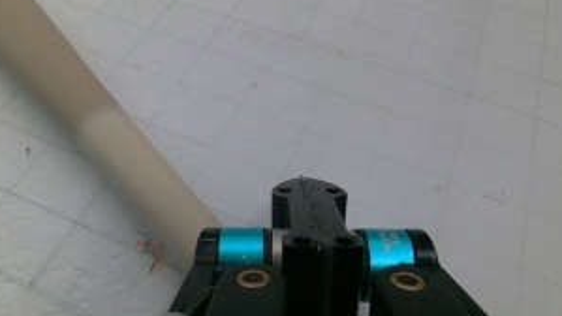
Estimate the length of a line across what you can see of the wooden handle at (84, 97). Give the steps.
Actual size ≈ 1.6 cm
Opposite edges: (60, 118), (100, 84)
Size in the image = √((100 - 60)² + (118 - 84)²) = 52 px
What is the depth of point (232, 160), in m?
0.128
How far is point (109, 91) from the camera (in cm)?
14.0
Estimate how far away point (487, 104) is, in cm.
14.5
